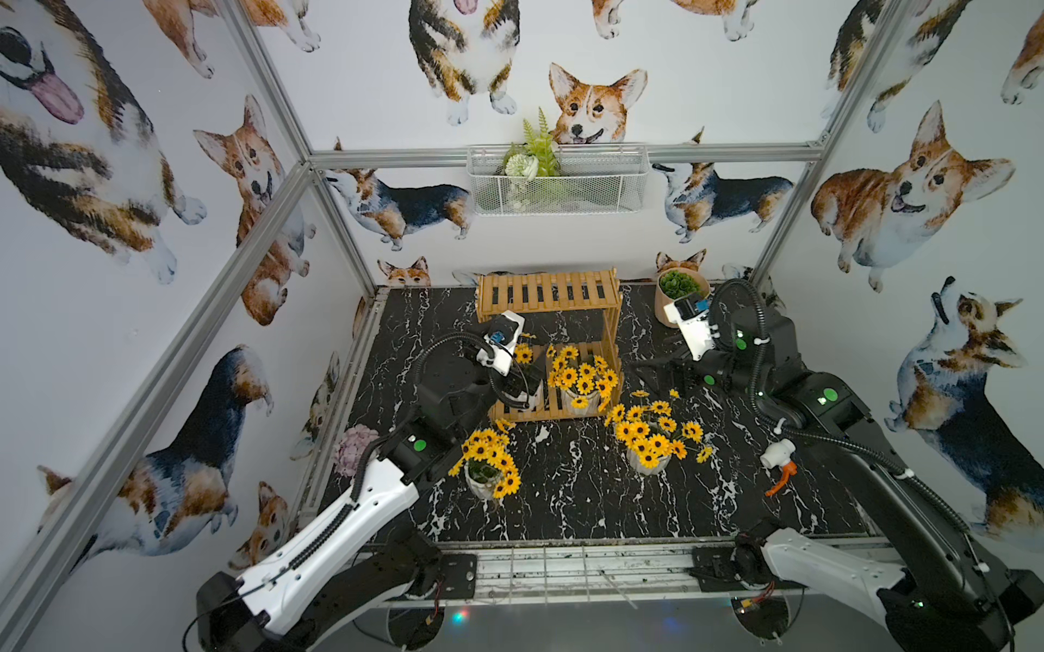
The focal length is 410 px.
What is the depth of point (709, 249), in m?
1.20
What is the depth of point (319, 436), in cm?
98.9
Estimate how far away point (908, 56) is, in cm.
75.4
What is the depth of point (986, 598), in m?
0.37
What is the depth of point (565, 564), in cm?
77.7
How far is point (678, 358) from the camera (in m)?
0.58
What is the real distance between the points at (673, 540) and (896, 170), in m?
0.85
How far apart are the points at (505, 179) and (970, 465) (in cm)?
95.9
